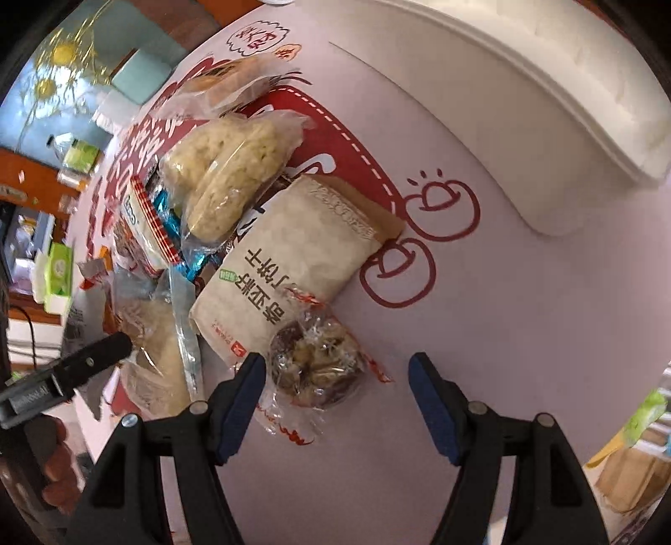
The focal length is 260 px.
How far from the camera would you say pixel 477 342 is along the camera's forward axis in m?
0.113

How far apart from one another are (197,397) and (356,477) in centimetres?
12.0

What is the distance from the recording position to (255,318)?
13.6cm

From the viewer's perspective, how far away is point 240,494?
0.143 meters

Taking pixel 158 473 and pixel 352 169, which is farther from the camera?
pixel 352 169

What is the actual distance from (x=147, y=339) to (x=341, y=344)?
0.138 metres

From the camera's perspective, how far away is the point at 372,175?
143 millimetres

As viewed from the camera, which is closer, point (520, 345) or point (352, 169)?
point (520, 345)

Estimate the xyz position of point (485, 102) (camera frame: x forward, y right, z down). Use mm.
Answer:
(120, 104, -129)

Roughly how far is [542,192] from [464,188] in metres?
0.051

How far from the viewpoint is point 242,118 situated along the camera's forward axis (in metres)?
0.166

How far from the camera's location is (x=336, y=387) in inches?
4.22

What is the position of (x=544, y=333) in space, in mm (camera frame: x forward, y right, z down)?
(101, 110, 24)

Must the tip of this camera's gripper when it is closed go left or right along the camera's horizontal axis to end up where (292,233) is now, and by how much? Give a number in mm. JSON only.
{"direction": "left", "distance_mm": 25}

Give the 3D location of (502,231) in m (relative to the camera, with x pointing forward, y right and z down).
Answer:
(0.115, 0.089, -0.031)

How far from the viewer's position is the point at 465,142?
123 mm

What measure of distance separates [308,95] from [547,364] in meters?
0.254

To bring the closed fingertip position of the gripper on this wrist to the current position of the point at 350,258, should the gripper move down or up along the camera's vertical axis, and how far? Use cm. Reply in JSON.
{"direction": "up", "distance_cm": 5.1}

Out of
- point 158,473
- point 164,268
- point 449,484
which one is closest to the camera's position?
point 158,473

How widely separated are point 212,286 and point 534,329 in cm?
18.1

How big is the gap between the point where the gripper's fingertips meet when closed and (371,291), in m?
0.039

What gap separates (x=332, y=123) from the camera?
0.517ft

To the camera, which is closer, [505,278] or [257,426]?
[505,278]

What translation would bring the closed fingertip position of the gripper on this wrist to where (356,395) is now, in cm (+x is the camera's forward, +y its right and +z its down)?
(0.0, 1.0, 2.1)

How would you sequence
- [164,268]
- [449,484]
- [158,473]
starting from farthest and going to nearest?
[164,268], [449,484], [158,473]

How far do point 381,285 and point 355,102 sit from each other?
0.455 feet

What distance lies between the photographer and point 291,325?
0.382 feet
